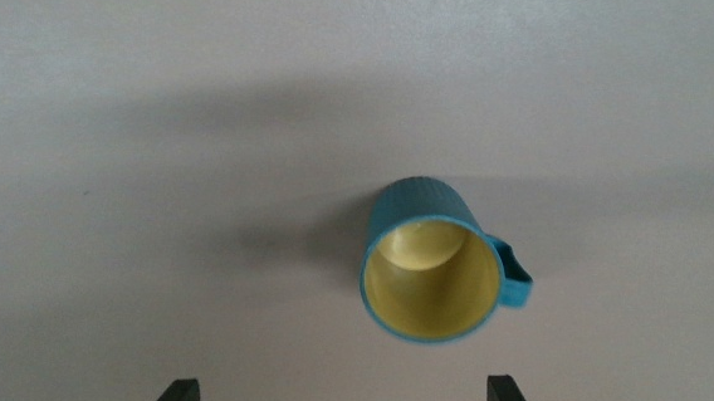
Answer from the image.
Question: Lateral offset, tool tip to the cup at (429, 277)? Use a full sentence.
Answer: The lateral offset of the cup at (429, 277) from the gripper fingertips is 0.051 meters to the right.

